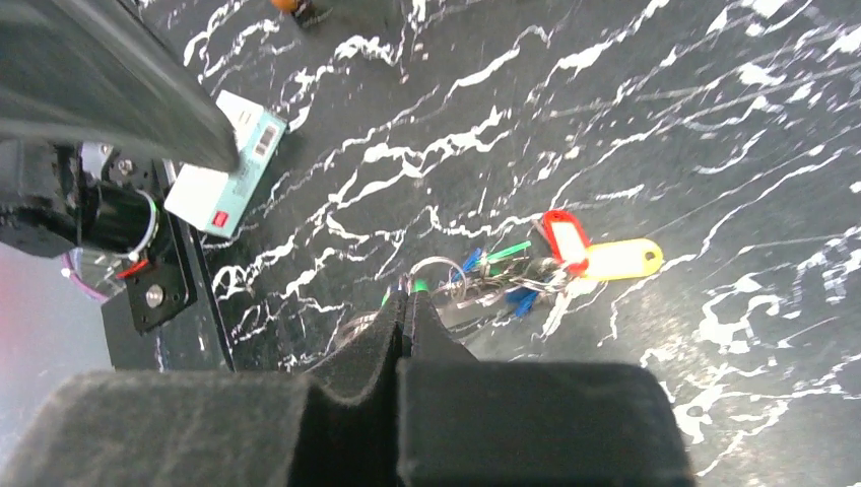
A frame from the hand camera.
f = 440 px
**Determine whether the yellow tag at [628, 259] is narrower than 2 inches. True or false?**
true

**Give your best guess for how wide the red tag at [564, 228] is.**
0.8 inches

**What's the overall length of the yellow tag at [628, 259]?**
1.6 inches

**What does the red tag at [564, 228] measure lengthwise?**
1.7 inches

**What's the distance from my viewpoint to the red tag at [564, 228]?**
10.7 inches

